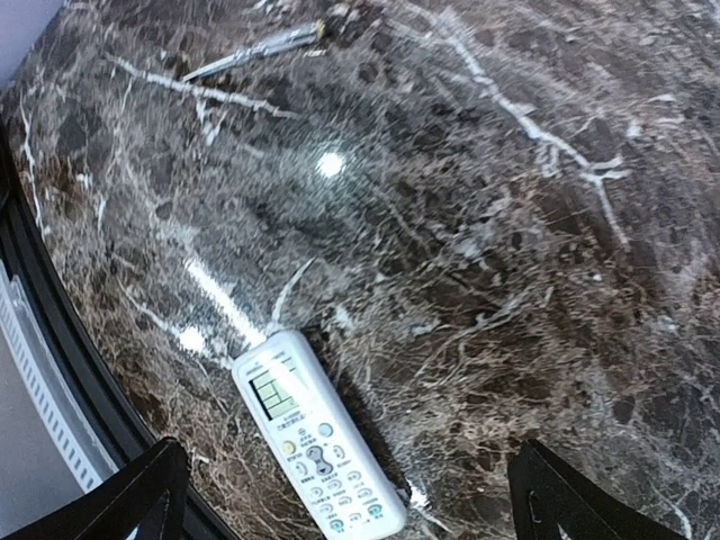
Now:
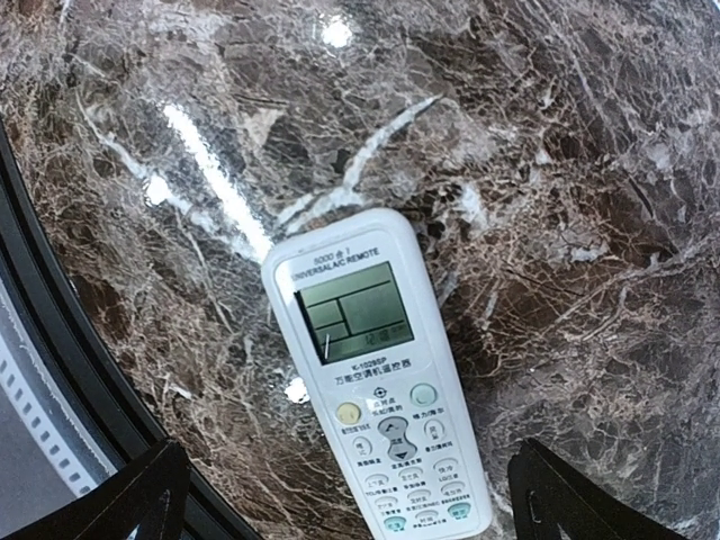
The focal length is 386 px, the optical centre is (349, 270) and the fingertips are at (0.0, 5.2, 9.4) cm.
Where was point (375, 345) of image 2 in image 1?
[294, 405]
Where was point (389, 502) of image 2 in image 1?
[327, 508]
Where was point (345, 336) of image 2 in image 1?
[279, 402]
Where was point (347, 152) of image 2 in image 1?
[271, 301]
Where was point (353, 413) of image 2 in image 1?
[291, 447]
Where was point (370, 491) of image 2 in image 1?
[313, 500]
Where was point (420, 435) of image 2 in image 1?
[331, 456]
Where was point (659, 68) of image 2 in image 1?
[456, 186]
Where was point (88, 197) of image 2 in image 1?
[134, 343]
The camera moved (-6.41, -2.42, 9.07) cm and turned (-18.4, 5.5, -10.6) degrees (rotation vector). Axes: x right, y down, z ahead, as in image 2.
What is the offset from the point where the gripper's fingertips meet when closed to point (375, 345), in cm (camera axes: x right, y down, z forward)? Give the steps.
Match in image 1: (294, 405)
Lens distortion: small
Corrected for the turn = (294, 405) rotated by (18.4, -5.5, 10.6) degrees = (247, 263)
Disparity in x = 247 - 375 = -128 px
Pixels from centre = 247 - 349 = -102 px
Depth = (focal length · move right - pixels from centre · move ahead) / disparity = (386 · (-6.41) - (-102) · 9.07) / (-128) = (-2474.26 - (-925.14)) / (-128) = -1549.12 / (-128) = 12.1 cm
Right of the camera = (x - centre x) · depth / focal length = (375 - 349) · 12.1 / 386 = 0.8 cm
Down from the camera = (y - centre y) · depth / focal length = (345 - 270) · 12.1 / 386 = 2.4 cm
From the fingertips = (right, down, depth) - fingertips = (0.8, 2.4, 12.1) - (0.0, 5.2, 9.4) = (0.8, -2.8, 2.7) cm
Between the fingers? no
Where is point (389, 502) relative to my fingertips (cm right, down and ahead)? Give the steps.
Match in image 1: (327, 508)
Lens distortion: too large to triangulate
Depth by eye ≈ 12.3 cm
Right of the camera ≈ 1.5 cm
Down from the camera ≈ 8.4 cm
From the fingertips = (right, down, depth) - fingertips = (1.5, 8.4, 12.3) - (0.0, 5.2, 9.4) = (1.5, 3.2, 2.9) cm
Between the fingers? no
